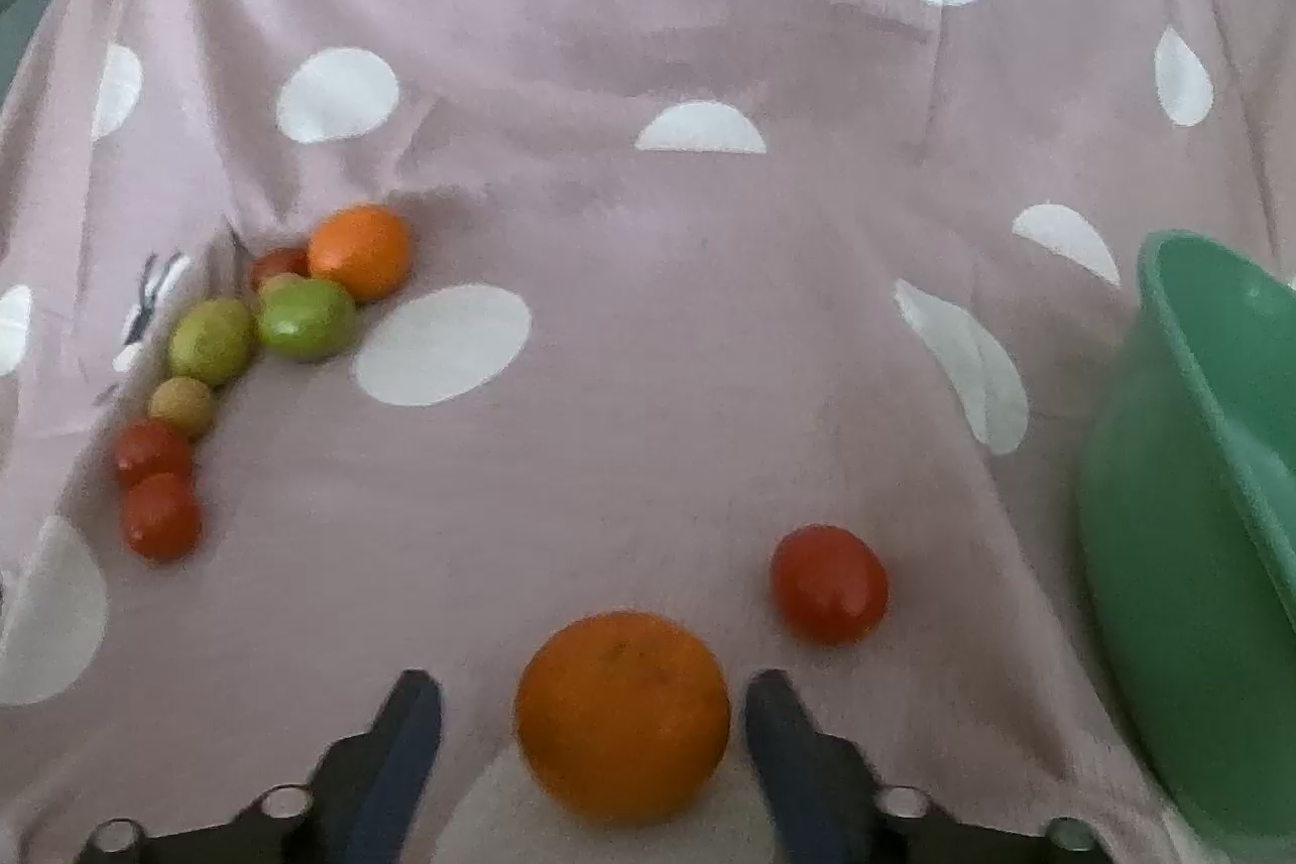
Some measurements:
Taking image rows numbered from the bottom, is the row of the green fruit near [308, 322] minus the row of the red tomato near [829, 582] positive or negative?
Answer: positive
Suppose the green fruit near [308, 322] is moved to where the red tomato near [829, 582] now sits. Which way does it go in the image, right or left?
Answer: right
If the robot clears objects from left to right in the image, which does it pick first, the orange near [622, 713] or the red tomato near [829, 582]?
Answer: the orange
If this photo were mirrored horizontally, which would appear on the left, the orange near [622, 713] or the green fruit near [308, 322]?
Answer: the orange
